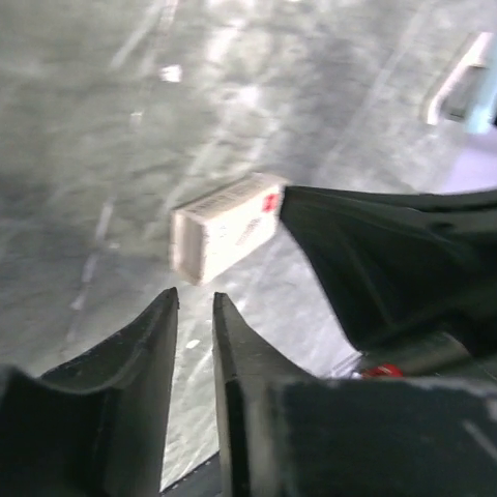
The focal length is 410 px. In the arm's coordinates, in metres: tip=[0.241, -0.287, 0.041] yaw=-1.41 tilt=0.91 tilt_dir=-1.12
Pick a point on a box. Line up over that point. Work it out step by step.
Box: at (217, 228)
Where the gripper would land: (143, 268)
Error right in the picture ≈ 0.024 m
Error up in the picture ≈ 0.015 m
Picture right, in the arm's axes = (cos(yaw), sin(yaw)) = (cos(-1.41), sin(-1.41)) = (0.160, -0.987)
Picture up, in the arm's axes = (-sin(yaw), cos(yaw)) = (0.987, 0.160)
Move = error right × picture right + error up × picture up = 0.024 × (0.160, -0.987) + 0.015 × (0.987, 0.160) = (0.019, -0.021) m
Goal = tip + move = (0.241, -0.287) + (0.019, -0.021) = (0.260, -0.308) m
Length of the move = √(0.019² + (-0.021)²) = 0.028 m
Already lined up (within 0.02 m)? 0.028 ≥ 0.02, so no
